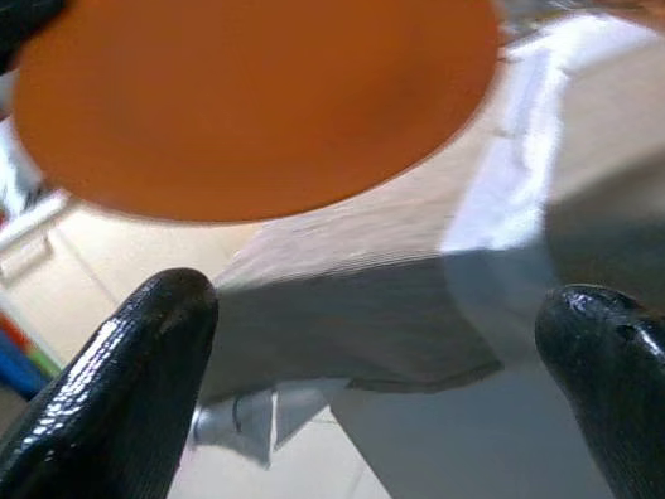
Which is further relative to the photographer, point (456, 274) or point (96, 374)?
point (456, 274)

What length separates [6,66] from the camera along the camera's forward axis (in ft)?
0.873

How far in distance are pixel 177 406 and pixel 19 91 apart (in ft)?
0.764

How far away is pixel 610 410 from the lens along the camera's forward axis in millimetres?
80

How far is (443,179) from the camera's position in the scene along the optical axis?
1.056 feet

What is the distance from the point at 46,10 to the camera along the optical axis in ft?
0.853

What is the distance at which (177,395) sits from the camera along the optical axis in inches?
3.16

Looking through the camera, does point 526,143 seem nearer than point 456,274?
No

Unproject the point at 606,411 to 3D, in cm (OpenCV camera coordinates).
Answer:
(4.4, 2.6, 8.0)

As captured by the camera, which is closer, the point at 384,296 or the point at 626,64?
the point at 384,296

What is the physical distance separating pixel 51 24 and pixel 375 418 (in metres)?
0.324

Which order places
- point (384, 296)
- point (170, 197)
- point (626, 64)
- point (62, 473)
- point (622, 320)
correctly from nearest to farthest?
point (62, 473) < point (622, 320) < point (170, 197) < point (384, 296) < point (626, 64)

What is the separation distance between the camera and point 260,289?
1.063ft

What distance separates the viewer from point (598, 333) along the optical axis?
0.268ft

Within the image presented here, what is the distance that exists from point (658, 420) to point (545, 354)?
0.032 metres

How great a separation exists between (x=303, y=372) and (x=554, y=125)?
0.230 m

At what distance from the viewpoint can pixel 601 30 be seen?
0.445 m

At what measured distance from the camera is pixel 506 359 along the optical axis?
0.278m

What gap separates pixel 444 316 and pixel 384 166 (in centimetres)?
8.9

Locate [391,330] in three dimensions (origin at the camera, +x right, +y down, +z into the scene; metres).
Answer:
(0.034, 0.047, 0.290)

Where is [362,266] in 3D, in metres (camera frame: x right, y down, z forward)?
(0.016, 0.009, 0.274)

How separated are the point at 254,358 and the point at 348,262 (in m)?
0.125

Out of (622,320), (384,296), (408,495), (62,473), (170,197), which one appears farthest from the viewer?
(408,495)
